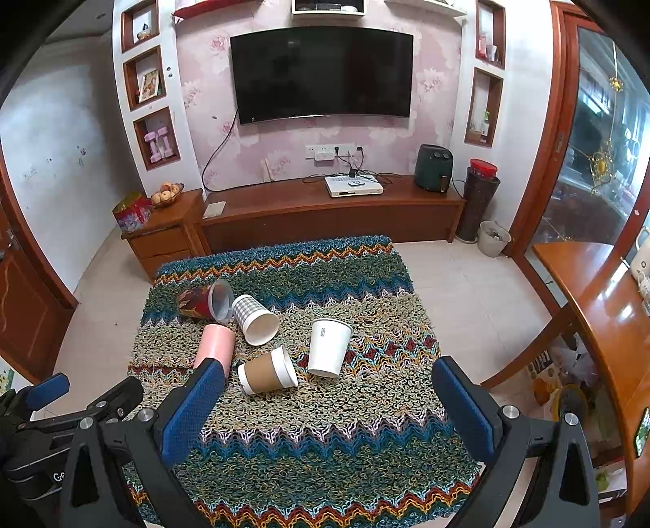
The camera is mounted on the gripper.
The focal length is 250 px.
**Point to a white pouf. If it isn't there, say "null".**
null

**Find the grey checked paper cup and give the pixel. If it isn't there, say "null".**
x=256, y=319

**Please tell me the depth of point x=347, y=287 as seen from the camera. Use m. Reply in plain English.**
The depth is 0.56 metres.

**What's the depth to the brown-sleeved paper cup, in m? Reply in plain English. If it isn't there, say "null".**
Depth: 0.36 metres.

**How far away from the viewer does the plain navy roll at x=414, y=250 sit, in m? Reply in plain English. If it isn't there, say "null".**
null

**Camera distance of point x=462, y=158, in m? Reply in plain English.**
Maybe 1.50 metres.

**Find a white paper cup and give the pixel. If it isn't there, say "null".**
x=328, y=346

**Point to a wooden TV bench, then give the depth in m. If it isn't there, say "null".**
x=332, y=210, 1.42 metres

